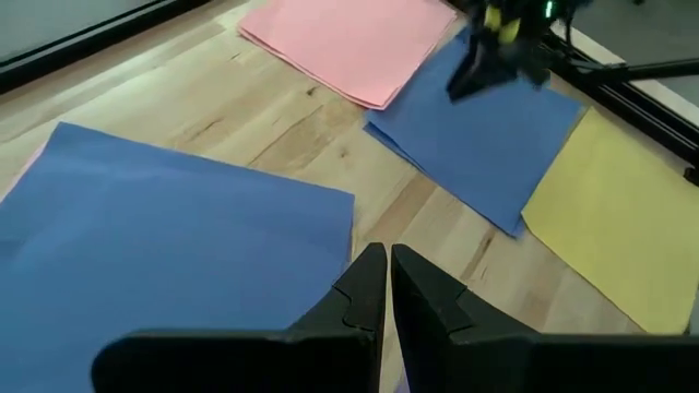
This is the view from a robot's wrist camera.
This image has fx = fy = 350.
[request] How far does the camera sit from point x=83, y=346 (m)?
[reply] The estimated depth of point x=83, y=346 from the camera is 0.273 m.
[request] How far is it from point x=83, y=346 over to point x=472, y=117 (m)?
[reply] The estimated distance from point x=472, y=117 to point x=83, y=346 is 0.505 m.
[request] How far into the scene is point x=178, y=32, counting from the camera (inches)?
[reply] Seen from the camera, point x=178, y=32 lies at a depth of 17.9 in.
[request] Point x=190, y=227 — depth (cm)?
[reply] The estimated depth of point x=190, y=227 from the camera is 33.6 cm.
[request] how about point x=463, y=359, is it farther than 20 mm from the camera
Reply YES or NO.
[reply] YES
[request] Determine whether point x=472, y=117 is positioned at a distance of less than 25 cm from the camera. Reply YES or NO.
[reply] NO
